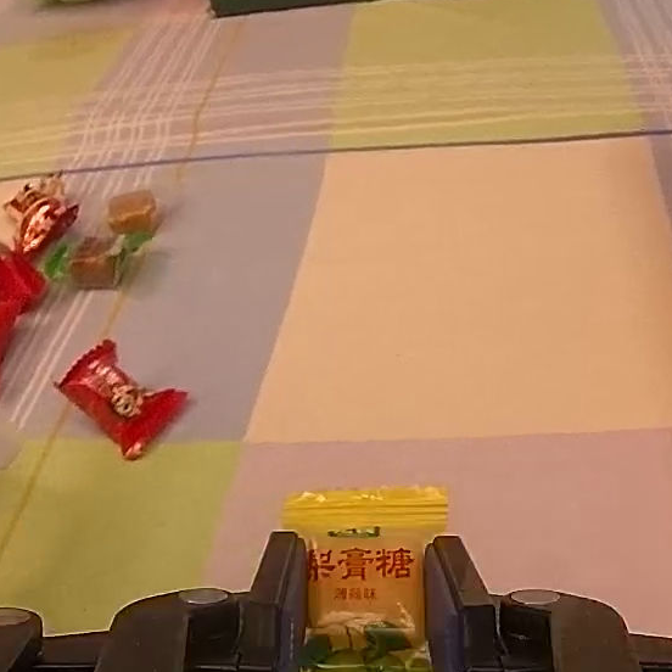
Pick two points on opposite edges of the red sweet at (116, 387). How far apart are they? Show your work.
Actual size ≈ 3.8 cm
Edges: (82, 355), (161, 431)
Apparent size = √((161 - 82)² + (431 - 355)²) = 110 px
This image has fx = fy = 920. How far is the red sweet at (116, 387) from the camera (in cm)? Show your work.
Depth = focal length × actual size / apparent size = 920 × 3.8 / 110 = 31.8 cm
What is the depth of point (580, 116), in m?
0.417
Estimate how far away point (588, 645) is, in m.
0.085
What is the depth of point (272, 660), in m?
0.091
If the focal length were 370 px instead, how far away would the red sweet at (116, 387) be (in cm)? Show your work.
Depth = focal length × actual size / apparent size = 370 × 3.8 / 110 = 12.8 cm
